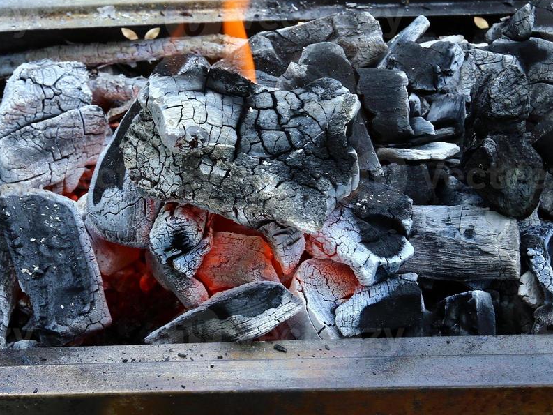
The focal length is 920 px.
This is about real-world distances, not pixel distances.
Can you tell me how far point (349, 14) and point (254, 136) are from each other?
643 mm

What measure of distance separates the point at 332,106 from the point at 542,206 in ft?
2.00

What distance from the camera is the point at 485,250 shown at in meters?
2.02

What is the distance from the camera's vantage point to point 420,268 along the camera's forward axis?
80.6 inches

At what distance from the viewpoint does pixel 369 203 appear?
79.7 inches

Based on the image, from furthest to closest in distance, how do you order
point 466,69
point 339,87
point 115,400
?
point 466,69 → point 339,87 → point 115,400

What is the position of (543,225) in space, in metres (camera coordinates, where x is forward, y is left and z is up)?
(2.13, -0.61, -0.04)

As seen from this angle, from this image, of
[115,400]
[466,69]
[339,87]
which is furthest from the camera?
[466,69]

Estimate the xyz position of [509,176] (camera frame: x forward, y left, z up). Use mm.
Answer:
(2060, -517, 68)

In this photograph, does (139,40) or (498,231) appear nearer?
(498,231)

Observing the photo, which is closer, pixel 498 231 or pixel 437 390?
pixel 437 390

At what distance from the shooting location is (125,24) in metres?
2.39

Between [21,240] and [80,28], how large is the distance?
68 centimetres

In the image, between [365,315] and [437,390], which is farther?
[365,315]

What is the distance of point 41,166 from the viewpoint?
2.17 meters

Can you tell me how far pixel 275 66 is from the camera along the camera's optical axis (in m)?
2.28

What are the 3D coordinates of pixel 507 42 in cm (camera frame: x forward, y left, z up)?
(236, -59, 42)

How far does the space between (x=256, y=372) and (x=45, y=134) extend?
88 centimetres

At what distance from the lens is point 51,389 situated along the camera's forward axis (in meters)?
1.61

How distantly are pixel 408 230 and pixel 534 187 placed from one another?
0.29 m

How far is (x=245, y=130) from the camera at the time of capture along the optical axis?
1871 mm

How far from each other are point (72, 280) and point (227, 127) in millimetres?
488

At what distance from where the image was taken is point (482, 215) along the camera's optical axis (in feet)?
6.83
